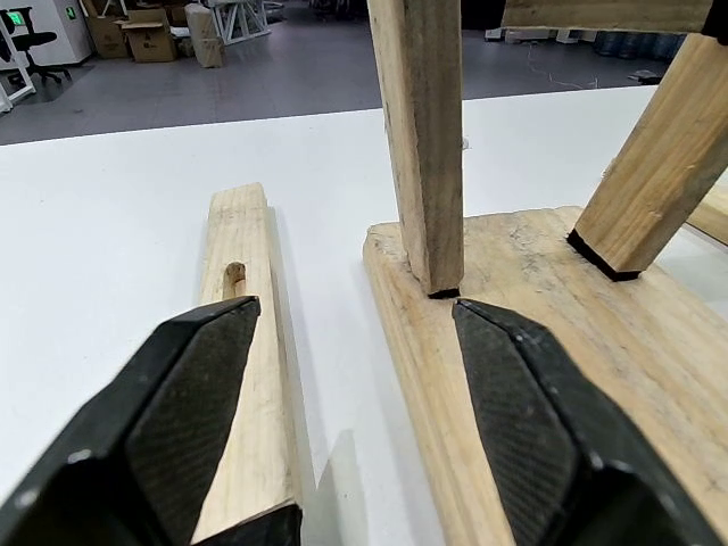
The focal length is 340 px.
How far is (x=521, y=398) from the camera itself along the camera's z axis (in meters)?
0.062

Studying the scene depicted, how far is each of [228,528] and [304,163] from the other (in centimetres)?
29.6

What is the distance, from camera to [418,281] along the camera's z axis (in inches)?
6.56

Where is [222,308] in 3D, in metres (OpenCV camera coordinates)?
(-0.034, 0.004, 0.082)

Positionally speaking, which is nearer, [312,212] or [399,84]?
[399,84]

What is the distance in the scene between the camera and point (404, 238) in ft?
0.537

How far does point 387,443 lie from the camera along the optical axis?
0.134m

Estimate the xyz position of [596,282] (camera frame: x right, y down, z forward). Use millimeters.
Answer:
(112, -4, 168)

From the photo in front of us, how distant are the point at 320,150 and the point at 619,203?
26.6cm

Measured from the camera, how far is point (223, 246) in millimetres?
193

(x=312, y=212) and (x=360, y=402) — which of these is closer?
(x=360, y=402)

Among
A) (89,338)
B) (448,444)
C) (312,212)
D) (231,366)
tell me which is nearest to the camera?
(231,366)

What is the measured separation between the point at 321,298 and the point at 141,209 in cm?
16.8

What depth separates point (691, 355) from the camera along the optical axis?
137 millimetres

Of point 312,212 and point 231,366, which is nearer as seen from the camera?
point 231,366

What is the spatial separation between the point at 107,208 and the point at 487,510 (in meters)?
0.303

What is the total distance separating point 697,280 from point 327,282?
0.743ft

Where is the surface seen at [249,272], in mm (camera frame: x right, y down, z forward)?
(-59, -10, 175)

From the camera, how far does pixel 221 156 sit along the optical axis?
0.330m

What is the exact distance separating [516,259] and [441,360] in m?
0.079

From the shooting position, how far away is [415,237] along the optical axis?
14.8 centimetres

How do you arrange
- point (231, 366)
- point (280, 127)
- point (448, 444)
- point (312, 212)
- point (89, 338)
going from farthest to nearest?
point (280, 127) > point (312, 212) > point (89, 338) > point (448, 444) > point (231, 366)

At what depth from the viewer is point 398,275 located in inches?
6.76
